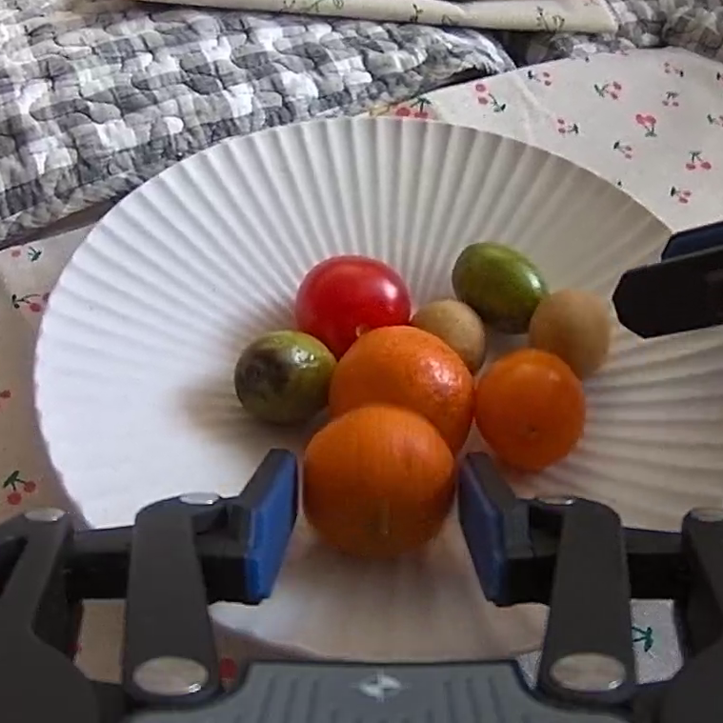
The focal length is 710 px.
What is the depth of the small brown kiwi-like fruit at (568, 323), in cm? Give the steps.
Real span ~ 2.6 cm
Edge pixels: (540, 305), (609, 349)
Apparent span = sqrt((609 - 540)**2 + (349 - 305)**2) = 82 px
Depth = focal length * real span / apparent span = 710 * 2.6 / 82 = 22.5 cm
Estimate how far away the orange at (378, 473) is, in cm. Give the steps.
Real span ~ 3.3 cm
Edge pixels: (378, 405), (378, 557)
Apparent span = 557 - 405 = 152 px
Depth = focal length * real span / apparent span = 710 * 3.3 / 152 = 15.4 cm
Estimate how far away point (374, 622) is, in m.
0.144
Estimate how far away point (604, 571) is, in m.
0.082
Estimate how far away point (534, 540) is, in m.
0.105
